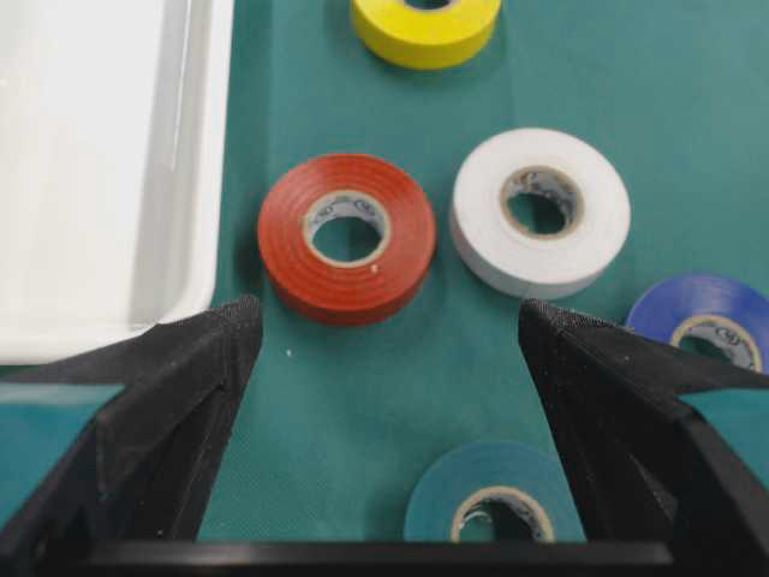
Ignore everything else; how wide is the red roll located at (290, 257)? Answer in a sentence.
To grasp the red roll located at (290, 257), the gripper must open about 74 millimeters.
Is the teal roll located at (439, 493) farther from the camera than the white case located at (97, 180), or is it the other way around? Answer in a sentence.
Ranking the teal roll located at (439, 493) and the white case located at (97, 180) by depth, the farther comes out as the white case.
